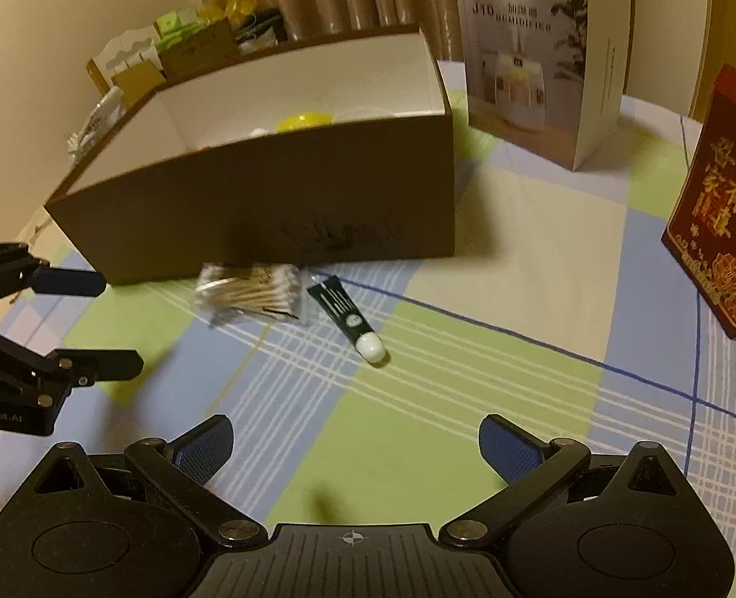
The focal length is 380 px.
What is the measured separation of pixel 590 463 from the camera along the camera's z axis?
0.080m

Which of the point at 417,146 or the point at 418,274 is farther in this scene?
the point at 418,274

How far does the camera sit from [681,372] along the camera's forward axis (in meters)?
0.197

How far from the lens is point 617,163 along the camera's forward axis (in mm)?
331

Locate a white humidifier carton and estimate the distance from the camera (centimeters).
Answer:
(541, 63), 27.2 centimeters

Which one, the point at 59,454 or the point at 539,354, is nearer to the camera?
the point at 59,454

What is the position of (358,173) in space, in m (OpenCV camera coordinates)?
(-0.005, -0.078, 0.233)

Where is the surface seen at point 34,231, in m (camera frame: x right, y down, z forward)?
(-1.342, -0.305, 1.132)

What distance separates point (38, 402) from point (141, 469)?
0.344 ft

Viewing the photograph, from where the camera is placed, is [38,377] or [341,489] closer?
[38,377]

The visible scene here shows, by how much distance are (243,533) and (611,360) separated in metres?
0.241

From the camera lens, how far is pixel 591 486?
77mm

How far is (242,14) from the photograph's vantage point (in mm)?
1205

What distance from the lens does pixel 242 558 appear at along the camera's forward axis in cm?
4.7

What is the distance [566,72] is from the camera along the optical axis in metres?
0.260

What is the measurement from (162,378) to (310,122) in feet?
0.985

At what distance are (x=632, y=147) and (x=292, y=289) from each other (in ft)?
1.317

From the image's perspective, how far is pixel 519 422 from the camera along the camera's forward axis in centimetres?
20.5
